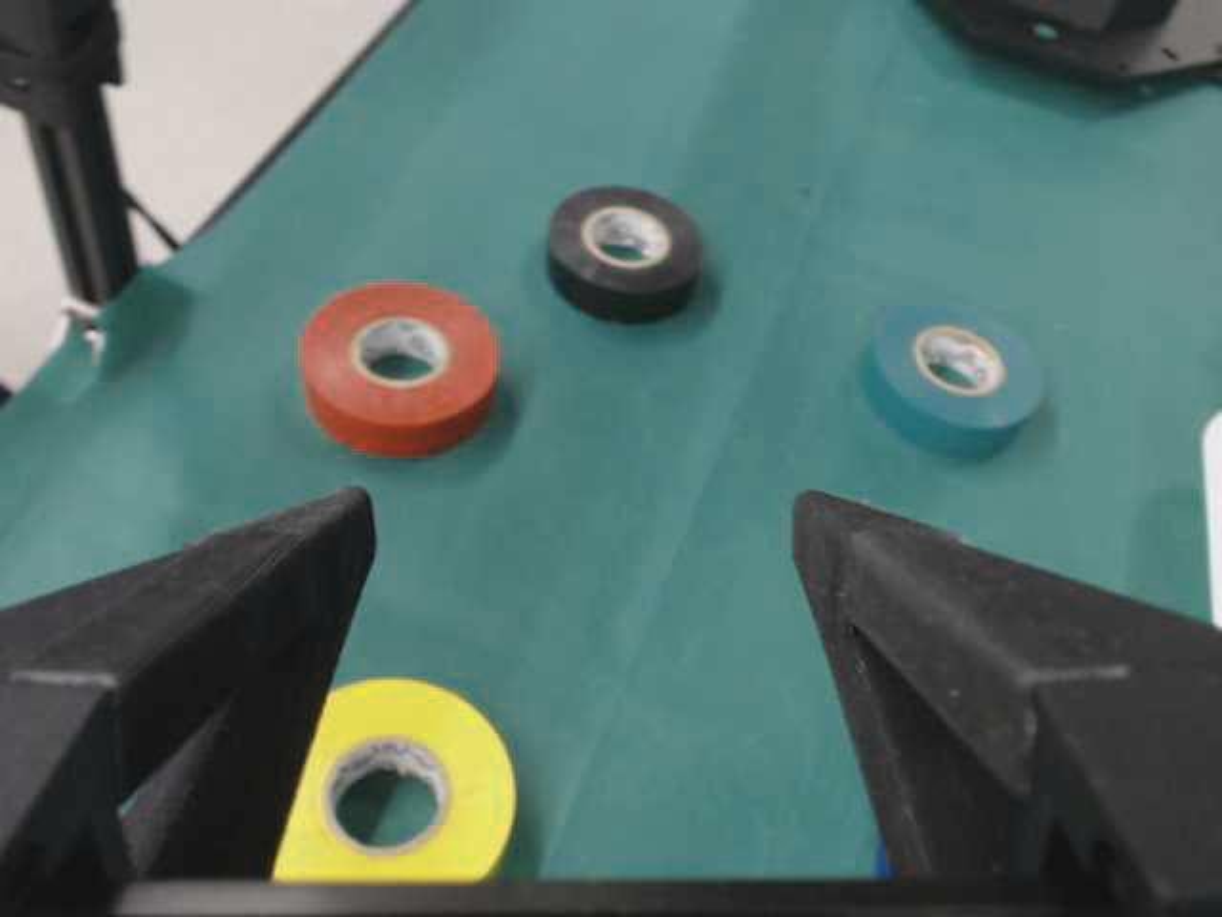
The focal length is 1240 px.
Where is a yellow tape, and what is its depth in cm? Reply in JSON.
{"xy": [388, 725], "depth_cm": 35.3}
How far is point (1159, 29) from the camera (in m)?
0.662
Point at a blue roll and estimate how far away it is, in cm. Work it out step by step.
Location: (951, 377)
Endpoints: (870, 352), (1035, 407)
Apparent size = sqrt((1035 - 870)^2 + (407 - 352)^2) = 174 px
Physical size ≈ 6.5 cm
Depth = focal length * physical size / apparent size = 1240 * 6.5 / 174 = 46.3 cm
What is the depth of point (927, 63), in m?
0.640
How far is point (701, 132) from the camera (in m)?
0.575
